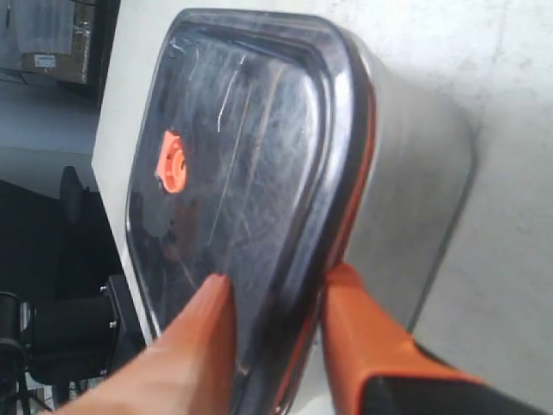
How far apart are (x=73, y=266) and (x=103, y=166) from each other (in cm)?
71.7

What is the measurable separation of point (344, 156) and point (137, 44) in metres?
0.624

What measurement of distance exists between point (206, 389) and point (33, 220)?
1.489 m

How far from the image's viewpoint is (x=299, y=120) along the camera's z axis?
0.421 feet

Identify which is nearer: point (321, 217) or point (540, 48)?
point (321, 217)

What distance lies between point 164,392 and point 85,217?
122.5cm

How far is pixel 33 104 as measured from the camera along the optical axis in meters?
1.853

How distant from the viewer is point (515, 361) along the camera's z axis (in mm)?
140

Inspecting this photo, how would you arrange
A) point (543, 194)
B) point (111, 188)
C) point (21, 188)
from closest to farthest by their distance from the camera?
point (543, 194) → point (111, 188) → point (21, 188)

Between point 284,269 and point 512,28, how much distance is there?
119 mm

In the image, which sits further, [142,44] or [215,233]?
[142,44]

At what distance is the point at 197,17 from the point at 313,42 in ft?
0.387

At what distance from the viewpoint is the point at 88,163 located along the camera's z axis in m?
1.437

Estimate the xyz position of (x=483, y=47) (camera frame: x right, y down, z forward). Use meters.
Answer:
(0.079, -0.054, 0.162)

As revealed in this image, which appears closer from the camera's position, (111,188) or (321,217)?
(321,217)

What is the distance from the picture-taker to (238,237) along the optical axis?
5.94 inches

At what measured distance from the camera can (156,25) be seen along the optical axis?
1.857 feet

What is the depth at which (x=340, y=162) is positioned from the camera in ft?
0.374

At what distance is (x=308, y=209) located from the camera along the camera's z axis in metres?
0.120

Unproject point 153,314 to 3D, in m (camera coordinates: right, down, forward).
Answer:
(-0.060, 0.061, 0.209)

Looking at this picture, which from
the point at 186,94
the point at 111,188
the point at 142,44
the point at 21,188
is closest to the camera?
the point at 186,94

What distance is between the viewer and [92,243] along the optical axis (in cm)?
123.0

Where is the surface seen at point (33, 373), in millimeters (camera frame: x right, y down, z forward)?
(-285, 217, 507)
